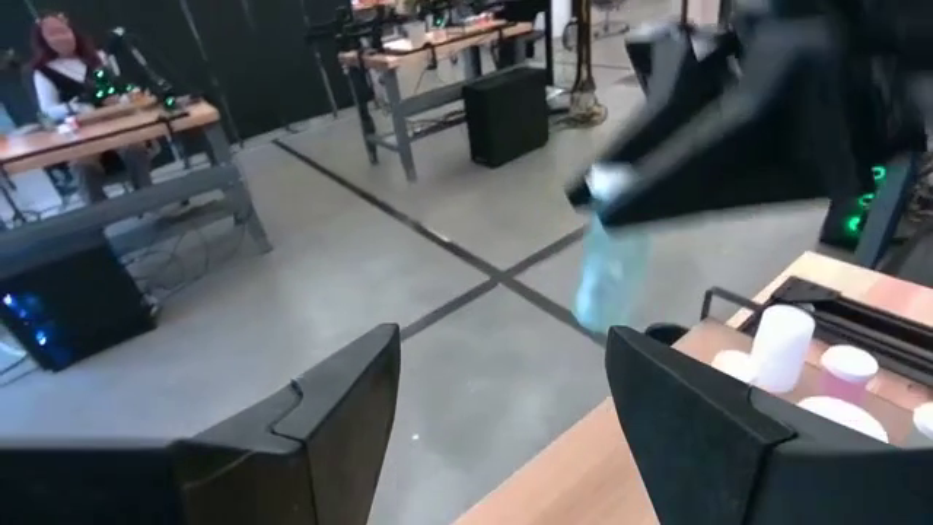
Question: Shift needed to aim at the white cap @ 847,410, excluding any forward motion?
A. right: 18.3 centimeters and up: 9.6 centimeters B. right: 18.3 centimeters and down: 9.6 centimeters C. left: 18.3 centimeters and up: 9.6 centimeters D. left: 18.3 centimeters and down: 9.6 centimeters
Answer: B

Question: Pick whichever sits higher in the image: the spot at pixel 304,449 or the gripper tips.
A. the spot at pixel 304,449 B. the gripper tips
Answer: B

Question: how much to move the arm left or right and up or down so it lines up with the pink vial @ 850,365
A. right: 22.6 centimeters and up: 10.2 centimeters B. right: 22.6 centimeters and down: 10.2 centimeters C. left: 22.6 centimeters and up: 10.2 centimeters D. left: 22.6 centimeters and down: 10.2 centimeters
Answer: B

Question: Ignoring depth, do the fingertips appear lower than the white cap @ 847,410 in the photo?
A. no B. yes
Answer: A

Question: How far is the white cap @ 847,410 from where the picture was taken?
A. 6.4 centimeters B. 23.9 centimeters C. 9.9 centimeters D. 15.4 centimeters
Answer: B

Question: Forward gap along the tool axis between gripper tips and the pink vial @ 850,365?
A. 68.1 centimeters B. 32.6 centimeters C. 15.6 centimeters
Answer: C

